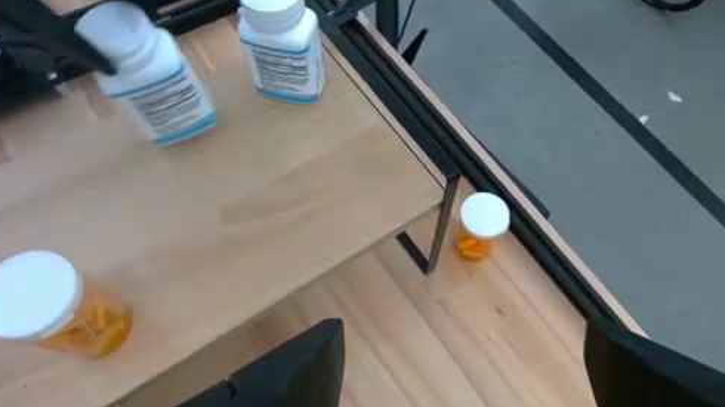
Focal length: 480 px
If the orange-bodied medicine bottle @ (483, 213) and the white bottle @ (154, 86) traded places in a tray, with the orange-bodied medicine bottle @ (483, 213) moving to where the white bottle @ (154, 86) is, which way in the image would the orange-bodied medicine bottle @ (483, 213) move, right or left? left
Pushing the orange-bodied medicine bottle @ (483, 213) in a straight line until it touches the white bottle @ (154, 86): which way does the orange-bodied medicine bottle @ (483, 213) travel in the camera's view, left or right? left
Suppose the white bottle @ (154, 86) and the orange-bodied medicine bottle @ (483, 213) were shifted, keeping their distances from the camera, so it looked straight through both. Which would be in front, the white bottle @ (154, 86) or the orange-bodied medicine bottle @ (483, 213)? the white bottle
